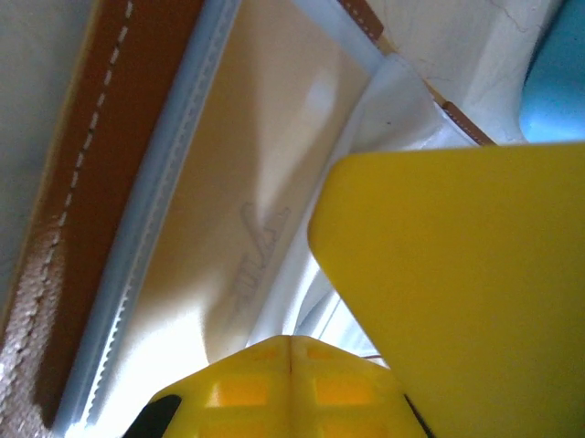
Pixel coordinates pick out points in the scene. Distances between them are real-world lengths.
Based on this photo, what's the distance between pixel (198, 392) and pixel (356, 142)? Answer: About 68 mm, straight-line.
ok so pixel (132, 263) and pixel (222, 285), which one is further away from the camera in this shot Answer: The more distant is pixel (222, 285).
What depth does the camera see pixel (356, 142) at? Answer: About 94 mm from the camera.
